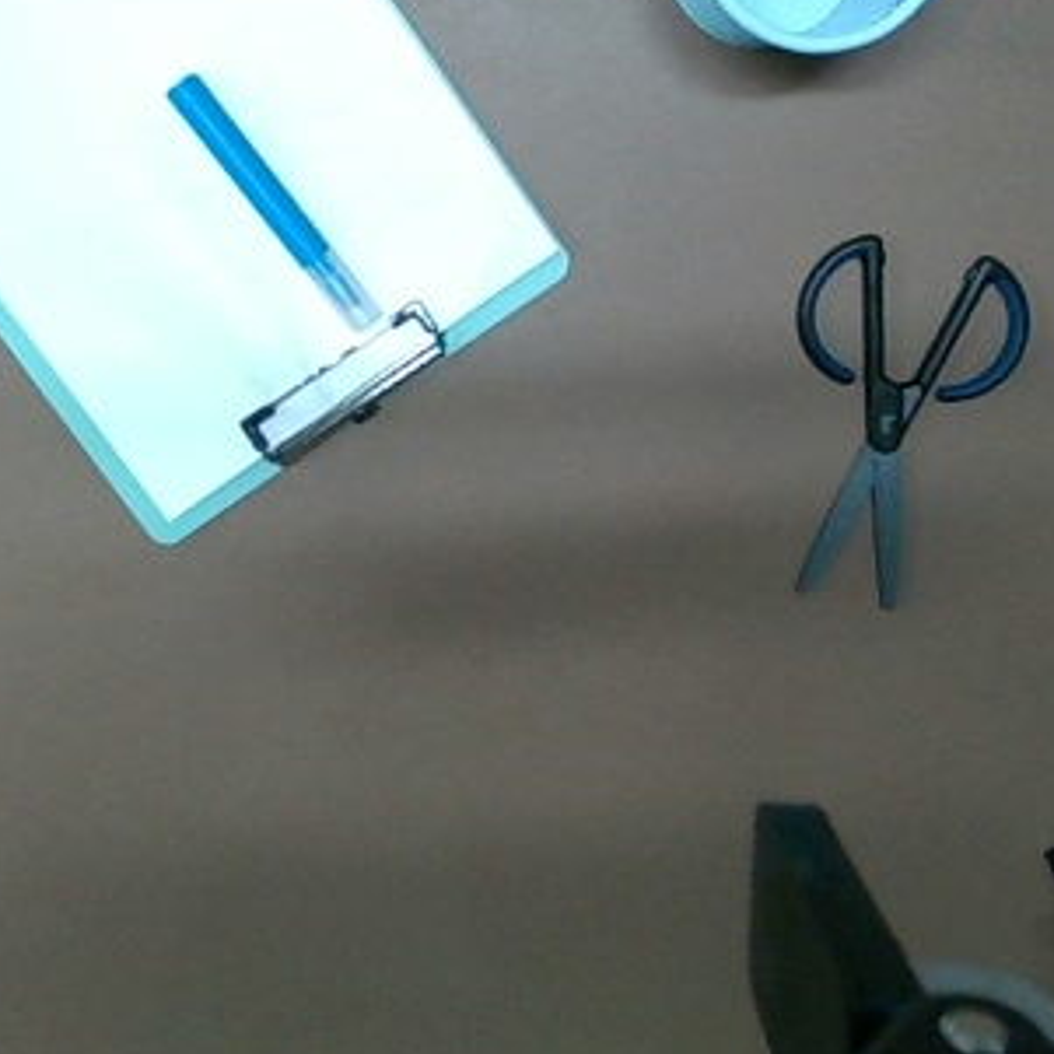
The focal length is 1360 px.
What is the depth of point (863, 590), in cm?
59.8
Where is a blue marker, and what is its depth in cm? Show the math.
Pixel: (187, 96)
Edge pixels: (179, 81), (368, 325)
Apparent size = √((368 - 179)² + (325 - 81)²) = 309 px
Physical size ≈ 12.7 cm
Distance from the camera = focal length × physical size / apparent size = 1360 × 12.7 / 309 = 55.9 cm
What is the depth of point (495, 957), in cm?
63.0
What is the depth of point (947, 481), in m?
0.59
